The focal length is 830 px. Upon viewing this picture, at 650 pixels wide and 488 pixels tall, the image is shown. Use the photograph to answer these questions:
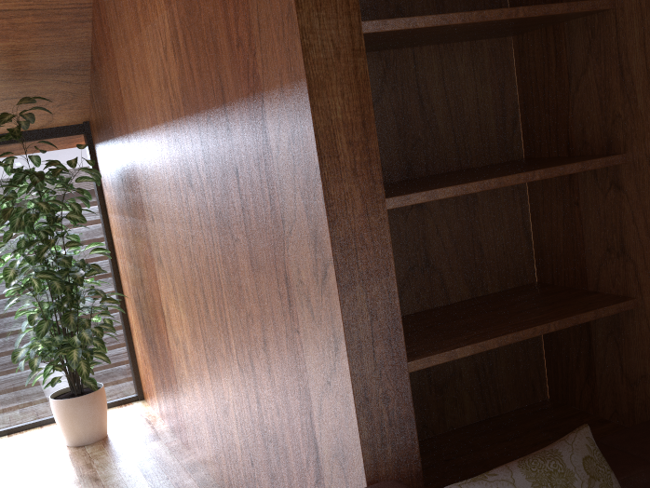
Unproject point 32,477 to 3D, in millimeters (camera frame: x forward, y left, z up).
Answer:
(3698, 1323, -1053)

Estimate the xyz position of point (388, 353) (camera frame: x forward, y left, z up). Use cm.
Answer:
(185, -14, -25)

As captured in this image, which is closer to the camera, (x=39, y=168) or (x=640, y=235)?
(x=640, y=235)

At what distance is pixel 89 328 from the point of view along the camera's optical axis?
3.86 meters

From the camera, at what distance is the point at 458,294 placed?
2.41 meters

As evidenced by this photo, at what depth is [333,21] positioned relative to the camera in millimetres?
1751

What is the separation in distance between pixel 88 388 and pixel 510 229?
255cm

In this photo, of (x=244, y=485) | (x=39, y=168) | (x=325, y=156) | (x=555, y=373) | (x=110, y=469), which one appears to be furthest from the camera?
(x=39, y=168)

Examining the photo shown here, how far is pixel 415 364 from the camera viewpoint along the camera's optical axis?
1.88 meters

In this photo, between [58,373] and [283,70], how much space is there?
10.4ft

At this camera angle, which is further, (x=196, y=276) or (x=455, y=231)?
(x=196, y=276)

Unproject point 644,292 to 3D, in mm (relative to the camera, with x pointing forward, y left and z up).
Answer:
(2116, -826, -126)

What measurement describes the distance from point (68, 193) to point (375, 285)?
9.97 feet

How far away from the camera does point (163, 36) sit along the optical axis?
2713mm

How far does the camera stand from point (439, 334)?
208cm

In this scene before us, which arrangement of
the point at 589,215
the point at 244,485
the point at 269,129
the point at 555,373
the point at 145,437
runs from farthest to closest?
the point at 145,437, the point at 244,485, the point at 555,373, the point at 589,215, the point at 269,129

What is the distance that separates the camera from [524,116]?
244 centimetres

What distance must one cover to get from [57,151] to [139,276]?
928 mm

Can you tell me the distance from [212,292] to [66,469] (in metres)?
1.51

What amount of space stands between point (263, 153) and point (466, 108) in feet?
2.17

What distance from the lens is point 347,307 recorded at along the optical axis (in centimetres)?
181

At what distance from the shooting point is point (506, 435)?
7.65ft
